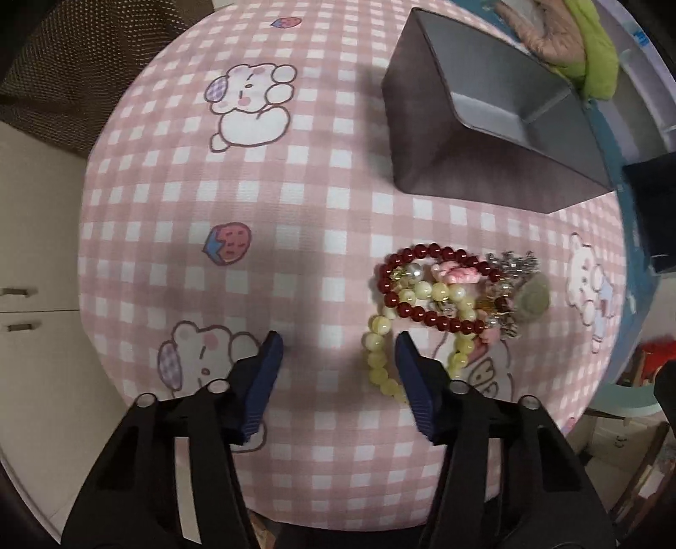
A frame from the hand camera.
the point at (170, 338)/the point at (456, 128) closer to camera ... the point at (456, 128)
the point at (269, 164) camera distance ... 0.130 m
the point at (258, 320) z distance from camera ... 0.124 m
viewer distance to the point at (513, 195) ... 0.126 m
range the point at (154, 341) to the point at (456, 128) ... 0.175 m
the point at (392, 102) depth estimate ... 0.128 m
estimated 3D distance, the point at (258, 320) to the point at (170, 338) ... 0.053 m
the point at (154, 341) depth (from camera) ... 0.115 m
